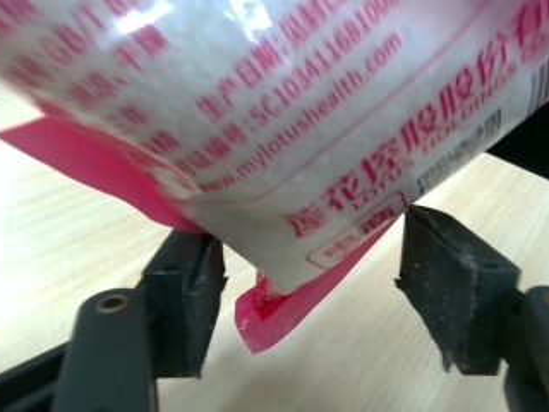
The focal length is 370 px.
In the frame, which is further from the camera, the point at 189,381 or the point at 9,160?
the point at 9,160

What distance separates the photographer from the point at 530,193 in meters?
0.251

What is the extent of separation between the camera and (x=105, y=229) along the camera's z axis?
0.582 feet

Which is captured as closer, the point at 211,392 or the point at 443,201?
the point at 211,392

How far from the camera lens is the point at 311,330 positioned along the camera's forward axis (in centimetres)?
14.6

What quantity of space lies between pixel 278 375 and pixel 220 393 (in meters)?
0.021

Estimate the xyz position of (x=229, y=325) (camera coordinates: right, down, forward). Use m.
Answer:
(-0.017, 0.046, 0.143)

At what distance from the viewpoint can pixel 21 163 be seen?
0.209 metres

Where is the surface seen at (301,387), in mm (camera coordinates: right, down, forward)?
(9, 63, 128)

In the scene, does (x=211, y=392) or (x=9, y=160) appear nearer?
(x=211, y=392)

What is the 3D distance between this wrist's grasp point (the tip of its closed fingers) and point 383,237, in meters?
0.095

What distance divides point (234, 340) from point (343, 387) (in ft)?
0.140

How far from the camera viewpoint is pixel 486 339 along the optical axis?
0.073 m

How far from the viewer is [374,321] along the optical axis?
0.502 ft

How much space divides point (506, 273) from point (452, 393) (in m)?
0.088

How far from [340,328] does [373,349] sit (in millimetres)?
14

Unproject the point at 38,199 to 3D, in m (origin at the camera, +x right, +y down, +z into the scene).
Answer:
(-0.117, -0.003, 0.187)

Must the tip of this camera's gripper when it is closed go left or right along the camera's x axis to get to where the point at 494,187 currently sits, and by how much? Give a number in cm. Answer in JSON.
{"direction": "right", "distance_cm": 13.9}

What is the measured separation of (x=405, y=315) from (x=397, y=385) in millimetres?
33

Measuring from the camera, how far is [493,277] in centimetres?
6.8

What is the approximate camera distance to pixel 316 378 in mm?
131

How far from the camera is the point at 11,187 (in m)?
0.192

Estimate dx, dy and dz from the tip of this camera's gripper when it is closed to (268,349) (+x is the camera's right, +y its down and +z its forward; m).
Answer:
(-0.015, 0.045, 0.024)

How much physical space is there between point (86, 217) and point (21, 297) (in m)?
0.049
